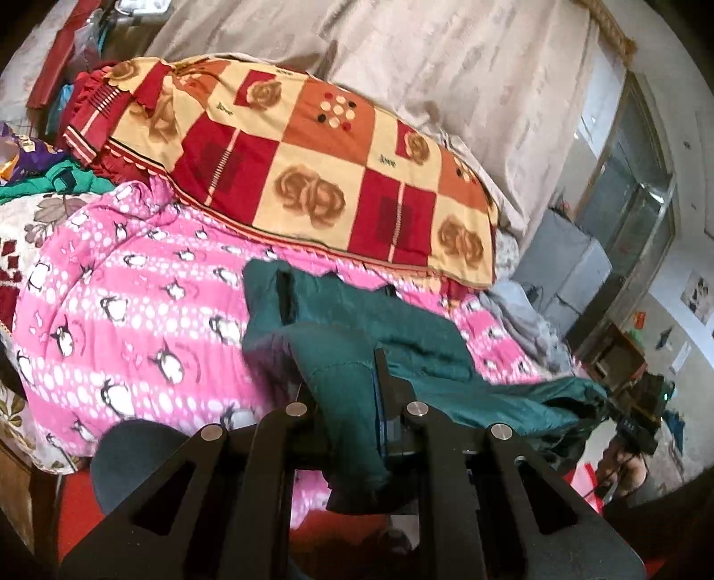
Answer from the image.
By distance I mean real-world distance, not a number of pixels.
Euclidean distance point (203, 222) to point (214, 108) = 14 inches
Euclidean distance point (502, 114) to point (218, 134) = 47 inches
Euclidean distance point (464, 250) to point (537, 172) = 29 inches
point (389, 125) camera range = 31 inches
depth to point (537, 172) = 42 inches
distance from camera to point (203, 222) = 24 inches
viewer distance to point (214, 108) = 23 inches
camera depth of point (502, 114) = 38 inches
